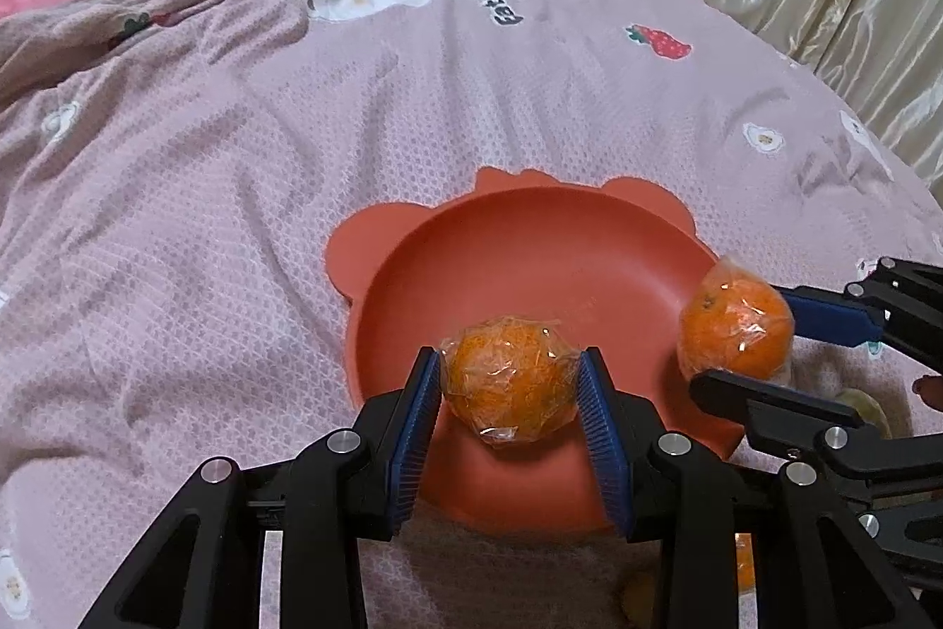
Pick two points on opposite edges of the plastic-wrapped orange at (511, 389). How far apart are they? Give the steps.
Real span ≈ 3.4 cm
Opposite edges: (509, 316), (513, 443)
Span in pixels = √((513 - 509)² + (443 - 316)²) = 127 px
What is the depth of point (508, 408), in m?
0.105
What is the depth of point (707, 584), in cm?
4.4
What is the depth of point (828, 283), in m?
0.200
